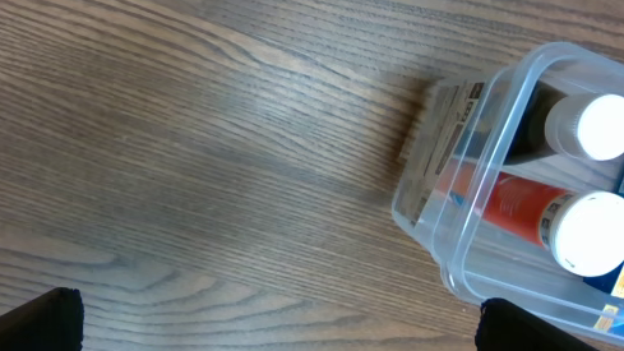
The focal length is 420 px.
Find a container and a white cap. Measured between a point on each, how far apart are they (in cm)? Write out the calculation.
Container: pixel (494, 266), depth ≈ 31.7 cm
White cap: pixel (590, 130), depth ≈ 17.9 cm
Difference in the image plane ≈ 9.7 cm
Depth difference = 31.7 − 17.9 = 13.8 cm
Total distance = √(difference in the image plane² + depth difference²) = √(9.7² + 13.8²) = 16.9 cm
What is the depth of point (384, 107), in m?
0.282
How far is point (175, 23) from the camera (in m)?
0.253
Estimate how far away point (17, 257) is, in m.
0.262
